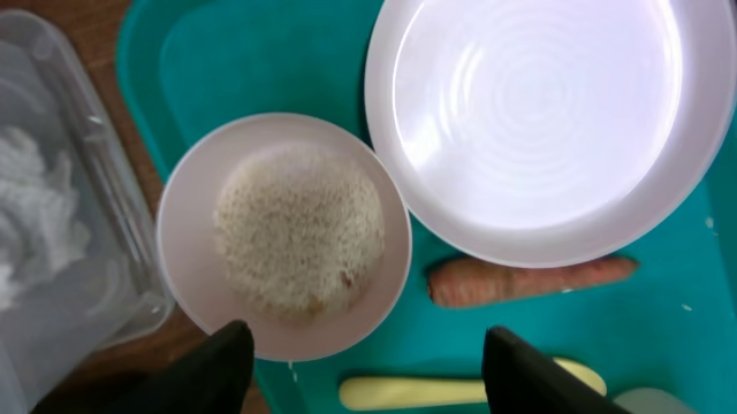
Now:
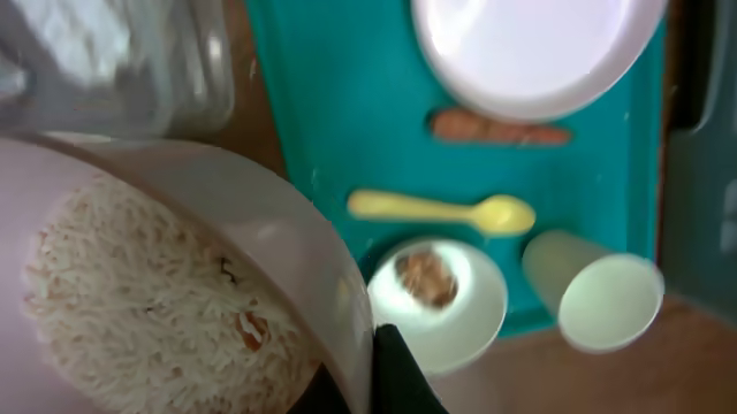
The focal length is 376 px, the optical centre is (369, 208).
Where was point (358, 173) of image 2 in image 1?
[349, 353]
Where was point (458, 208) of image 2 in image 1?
hidden
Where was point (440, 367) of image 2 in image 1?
out of view
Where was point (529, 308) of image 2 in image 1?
out of view
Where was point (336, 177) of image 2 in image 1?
[322, 362]
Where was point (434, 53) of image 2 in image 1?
[418, 202]
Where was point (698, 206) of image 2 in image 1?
out of view
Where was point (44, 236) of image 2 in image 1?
out of view
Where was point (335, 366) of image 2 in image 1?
on the gripper
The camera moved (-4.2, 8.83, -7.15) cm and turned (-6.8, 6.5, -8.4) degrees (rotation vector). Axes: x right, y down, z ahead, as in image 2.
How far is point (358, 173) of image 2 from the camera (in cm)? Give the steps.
Match in image 1: (349, 353)
Lens distortion: small
Corrected for the turn = (349, 353) rotated by (6.8, -6.5, 8.4) degrees = (290, 298)
Disparity in y = 298 - 173 = 125 px
Pixels from centre = 298 - 208 = 90 px
Depth = (focal length * move down - pixels from centre * move ahead) / disparity = (376 * 8.83 - 90 * (-7.15)) / 125 = (3320.08 - (-643.5)) / 125 = 3963.58 / 125 = 31.7 cm
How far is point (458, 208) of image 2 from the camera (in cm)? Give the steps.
Match in image 1: hidden, so can't triangulate
Depth ≈ 31.7 cm
